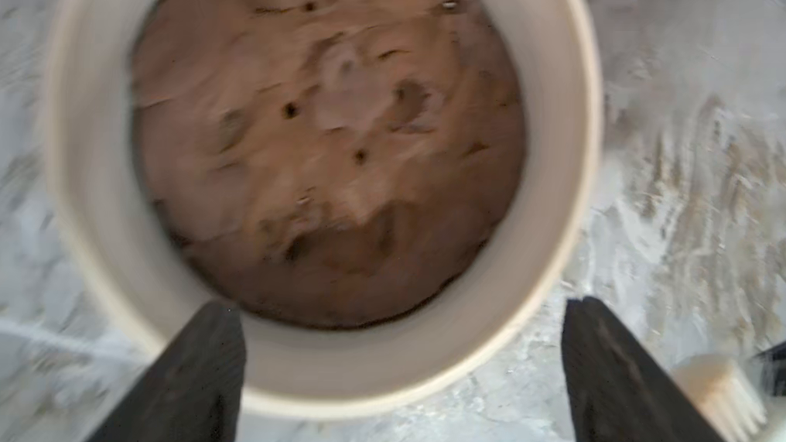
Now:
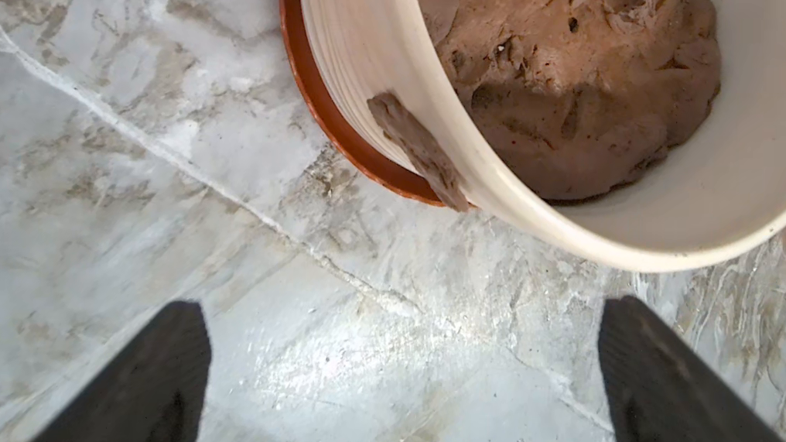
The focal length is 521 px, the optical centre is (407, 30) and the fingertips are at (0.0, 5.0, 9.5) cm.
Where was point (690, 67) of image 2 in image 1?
[490, 146]
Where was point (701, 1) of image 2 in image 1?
[502, 69]
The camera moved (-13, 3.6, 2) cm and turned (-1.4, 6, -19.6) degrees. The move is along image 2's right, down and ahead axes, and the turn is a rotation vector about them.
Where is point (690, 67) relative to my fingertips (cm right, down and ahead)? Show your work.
Same point in image 1: (490, 146)
Lens distortion: small
Without the rotation = (490, 146) rotated by (1.4, -6, 19.6) degrees = (395, 144)
Shift in x = 395 − 690 = -295 px
Pixels from centre = 395 − 407 = -12 px
Depth = (focal length × move right − pixels from centre × move ahead) ÷ shift = (521 × (-13) − (-12) × 2) ÷ (-295) = (-6773 − (-24)) ÷ (-295) = -6749 ÷ (-295) = 22.9 cm
Right of the camera = (x − centre x) × depth ÷ focal length = (690 − 407) × 22.9 ÷ 521 = 12.4 cm
Down from the camera = (y − centre y) × depth ÷ focal length = (67 − 30) × 22.9 ÷ 521 = 1.6 cm
From the fingertips = (right, down, depth) − fingertips = (12.4, 1.6, 22.9) − (0.0, 5.0, 9.5) = (12.4, -3.4, 13.4) cm
Is that point where the fingertips would close? no
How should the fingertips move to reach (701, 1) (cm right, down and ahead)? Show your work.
Same point in image 1: (502, 69)
Lens distortion: small
Without the rotation = (502, 69) rotated by (1.4, -6, 19.6) degrees = (431, 76)
Shift in x = 431 − 701 = -270 px
Pixels from centre = 431 − 407 = 24 px
Depth = (focal length × move right − pixels from centre × move ahead) ÷ shift = (521 × (-13) − 24 × 2) ÷ (-270) = (-6773 − 48) ÷ (-270) = -6821 ÷ (-270) = 25.3 cm
Right of the camera = (x − centre x) × depth ÷ focal length = (701 − 407) × 25.3 ÷ 521 = 14.3 cm
Down from the camera = (y − centre y) × depth ÷ focal length = (1 − 30) × 25.3 ÷ 521 = -1.4 cm
From the fingertips = (right, down, depth) − fingertips = (14.3, -1.4, 25.3) − (0.0, 5.0, 9.5) = (14.3, -6.4, 15.8) cm
Is that point where the fingertips would close? no
